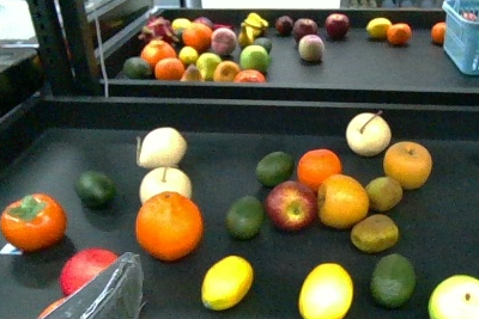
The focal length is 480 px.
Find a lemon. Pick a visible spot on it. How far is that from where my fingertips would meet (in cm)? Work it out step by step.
Where the fingertips would meet: at (331, 272), depth ≈ 10.0 cm
Lemon: at (326, 288), depth ≈ 58.9 cm
Forward = object depth - fingertip depth = 58.9 - 10.0 = 48.9 cm
Right of the fingertips ≈ 3.3 cm
Down from the fingertips ≈ 13.0 cm
Total distance = √(forward² + right² + down²) = √(48.9² + 3.3² + 13.0²) = 50.7 cm
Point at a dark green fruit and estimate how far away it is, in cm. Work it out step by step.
Position in the image: (247, 213)
Edges: (245, 196), (245, 239)
Apparent size = 239 - 196 = 43 px
Physical size ≈ 6.9 cm
Distance = focal length · physical size / apparent size = 480 · 6.9 / 43 = 77.0 cm
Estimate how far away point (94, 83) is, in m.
1.078
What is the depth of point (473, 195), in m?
0.859
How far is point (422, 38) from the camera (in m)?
1.758
